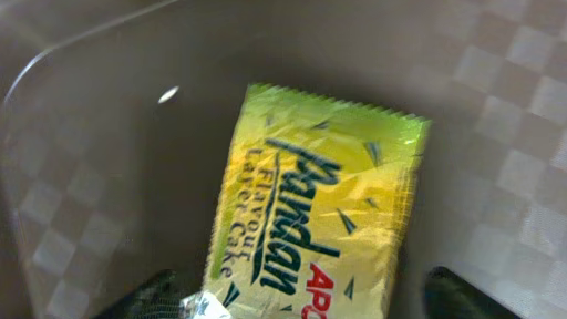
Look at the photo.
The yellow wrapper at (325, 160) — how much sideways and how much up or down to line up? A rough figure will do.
Roughly 7 mm right and 29 mm up.
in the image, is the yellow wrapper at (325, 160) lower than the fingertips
No.
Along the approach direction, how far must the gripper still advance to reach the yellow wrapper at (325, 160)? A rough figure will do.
Around 18 mm forward.
